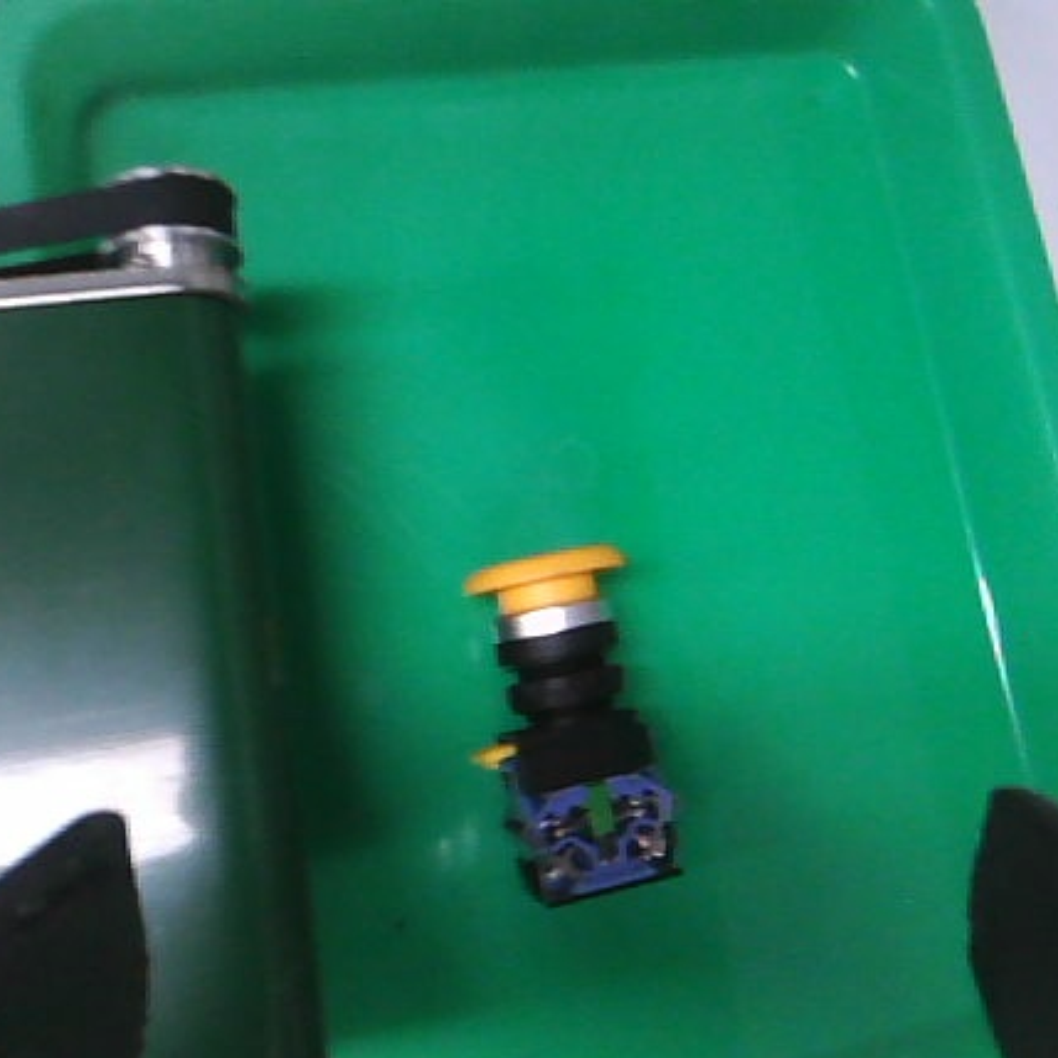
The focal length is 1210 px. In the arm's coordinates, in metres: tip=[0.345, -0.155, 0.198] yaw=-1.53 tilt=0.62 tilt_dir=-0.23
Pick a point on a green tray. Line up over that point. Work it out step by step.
Green tray: pixel (672, 282)
Spot straight below the gripper: (442, 878)
Gap right in the picture ~ 0.062 m
Gap up in the picture ~ 0.156 m
Picture right, in the arm's axes = (cos(yaw), sin(yaw)) = (cos(-1.53), sin(-1.53)) = (0.041, -0.999)
Picture up, in the arm's axes = (-sin(yaw), cos(yaw)) = (0.999, 0.041)
Move = gap right * picture right + gap up * picture up = 0.062 * (0.041, -0.999) + 0.156 * (0.999, 0.041) = (0.158, -0.056) m
Goal = tip + move = (0.345, -0.155) + (0.158, -0.056) = (0.503, -0.211) m
Length of the move = sqrt(0.158**2 + (-0.056)**2) = 0.168 m
Already lined up (within 0.02 m)? 0.168 >= 0.02, so no
